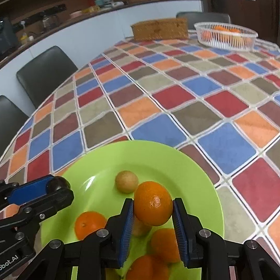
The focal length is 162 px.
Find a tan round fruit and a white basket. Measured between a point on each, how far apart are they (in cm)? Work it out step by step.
Tan round fruit: at (126, 182), depth ≈ 17.6 cm
White basket: at (225, 35), depth ≈ 40.8 cm
Difference in the image plane ≈ 55.1 cm
Depth difference = 40.8 - 17.6 = 23.2 cm
Total distance = sqrt(difference in the image plane^2 + depth difference^2) = sqrt(55.1^2 + 23.2^2) = 59.8 cm
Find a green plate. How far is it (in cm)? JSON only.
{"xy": [177, 167], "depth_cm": 18.6}
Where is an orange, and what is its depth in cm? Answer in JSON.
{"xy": [153, 204], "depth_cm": 10.6}
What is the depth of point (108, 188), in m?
0.197
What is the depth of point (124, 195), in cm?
18.9
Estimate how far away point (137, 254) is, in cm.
14.7
